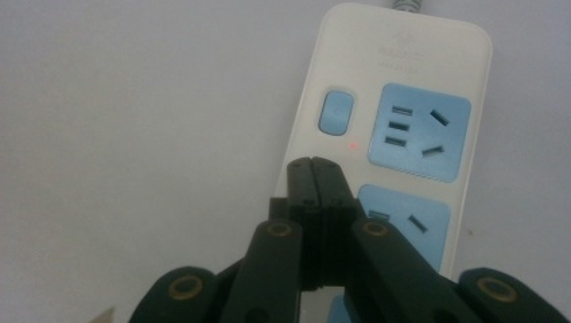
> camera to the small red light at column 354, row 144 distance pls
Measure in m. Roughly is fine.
Approximately 0.12 m.
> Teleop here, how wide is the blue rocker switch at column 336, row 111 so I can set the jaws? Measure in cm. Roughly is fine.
Approximately 1 cm.
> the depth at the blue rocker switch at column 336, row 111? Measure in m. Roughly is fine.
Approximately 0.12 m.
